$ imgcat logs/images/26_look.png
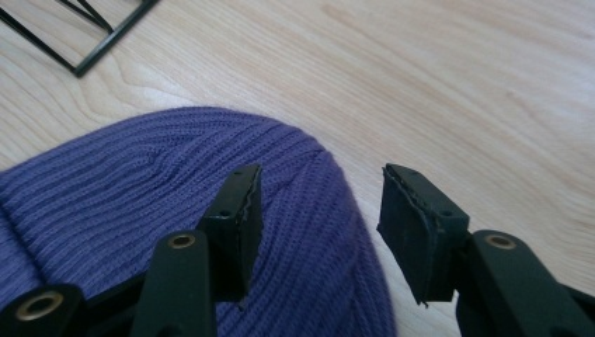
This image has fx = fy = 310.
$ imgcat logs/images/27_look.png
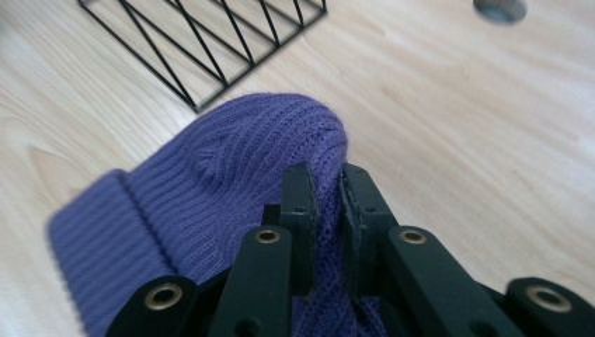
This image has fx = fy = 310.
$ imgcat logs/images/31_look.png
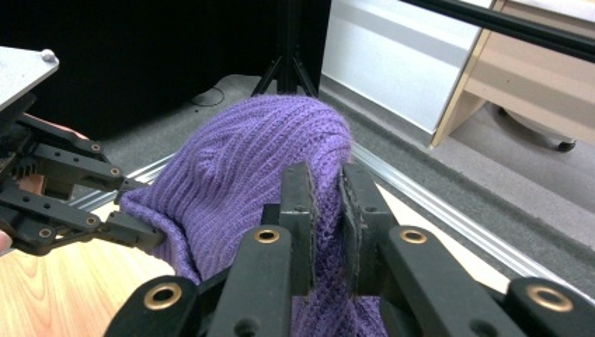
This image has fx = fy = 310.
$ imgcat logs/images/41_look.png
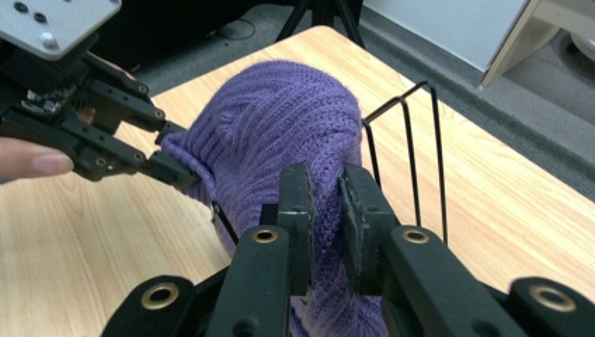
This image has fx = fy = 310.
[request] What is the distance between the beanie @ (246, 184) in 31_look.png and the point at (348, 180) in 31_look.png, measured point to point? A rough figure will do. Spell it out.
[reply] Sixty-six millimetres
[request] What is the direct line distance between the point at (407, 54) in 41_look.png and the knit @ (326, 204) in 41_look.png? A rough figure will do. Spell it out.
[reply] One thousand five hundred sixty-three millimetres
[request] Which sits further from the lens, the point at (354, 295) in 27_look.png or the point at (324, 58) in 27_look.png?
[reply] The point at (324, 58) in 27_look.png
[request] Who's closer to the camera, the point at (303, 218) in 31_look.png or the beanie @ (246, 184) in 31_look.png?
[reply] The point at (303, 218) in 31_look.png
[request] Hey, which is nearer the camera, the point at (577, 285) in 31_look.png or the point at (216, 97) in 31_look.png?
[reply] The point at (577, 285) in 31_look.png
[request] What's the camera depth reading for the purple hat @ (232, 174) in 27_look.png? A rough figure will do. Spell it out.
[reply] One hundred sixty millimetres
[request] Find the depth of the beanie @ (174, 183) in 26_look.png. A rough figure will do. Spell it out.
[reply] One hundred fifty-four millimetres
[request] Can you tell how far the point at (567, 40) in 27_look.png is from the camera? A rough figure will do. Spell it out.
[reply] Two hundred seventy-three millimetres
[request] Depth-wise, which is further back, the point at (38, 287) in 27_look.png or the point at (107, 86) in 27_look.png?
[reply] The point at (107, 86) in 27_look.png
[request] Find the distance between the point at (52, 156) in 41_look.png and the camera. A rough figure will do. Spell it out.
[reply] One hundred sixty-seven millimetres
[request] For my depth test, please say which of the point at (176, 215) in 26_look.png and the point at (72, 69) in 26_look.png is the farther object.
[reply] The point at (72, 69) in 26_look.png
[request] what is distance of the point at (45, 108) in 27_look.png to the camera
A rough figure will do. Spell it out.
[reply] Two hundred fifty-three millimetres
